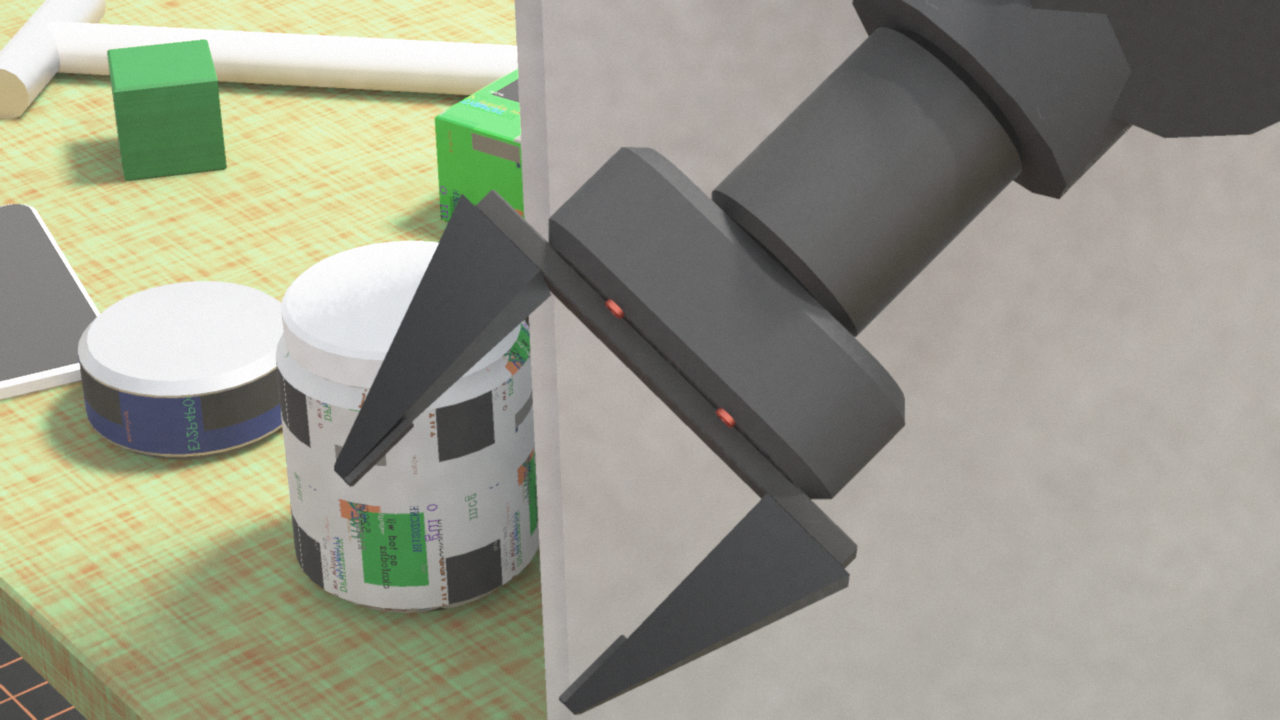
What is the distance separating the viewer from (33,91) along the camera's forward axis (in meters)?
1.31

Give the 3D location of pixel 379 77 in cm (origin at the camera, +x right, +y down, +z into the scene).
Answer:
(-12.4, -13.5, 131.4)

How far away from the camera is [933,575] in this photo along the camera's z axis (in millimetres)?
810

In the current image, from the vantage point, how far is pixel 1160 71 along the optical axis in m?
0.59

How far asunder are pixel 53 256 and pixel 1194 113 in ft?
2.24

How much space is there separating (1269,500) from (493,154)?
0.48m

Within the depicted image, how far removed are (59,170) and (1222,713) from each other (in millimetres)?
651

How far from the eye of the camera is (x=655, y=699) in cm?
84.3

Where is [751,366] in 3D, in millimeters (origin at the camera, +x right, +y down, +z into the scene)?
(24, 1, 588)

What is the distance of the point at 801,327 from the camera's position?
1.933 ft

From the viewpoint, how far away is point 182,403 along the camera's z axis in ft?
3.38

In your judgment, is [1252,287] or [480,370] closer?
[1252,287]

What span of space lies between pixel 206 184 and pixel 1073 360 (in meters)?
0.58

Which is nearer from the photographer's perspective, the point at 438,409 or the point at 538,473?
the point at 538,473

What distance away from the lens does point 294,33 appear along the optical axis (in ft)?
4.57

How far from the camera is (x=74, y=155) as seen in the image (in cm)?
127.6

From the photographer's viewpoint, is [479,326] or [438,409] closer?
[479,326]
